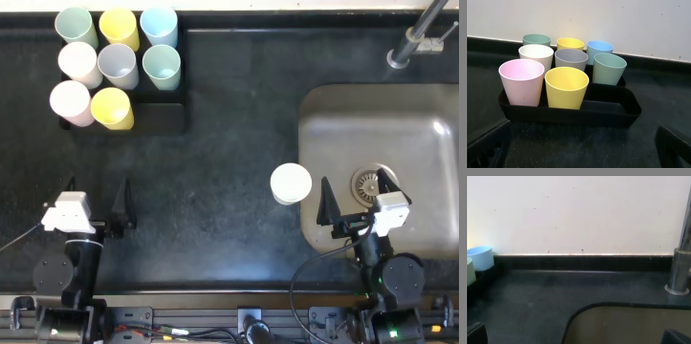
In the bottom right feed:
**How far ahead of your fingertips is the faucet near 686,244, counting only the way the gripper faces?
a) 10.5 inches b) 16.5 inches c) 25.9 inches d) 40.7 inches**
a)

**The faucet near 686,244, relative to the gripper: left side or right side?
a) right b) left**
a)

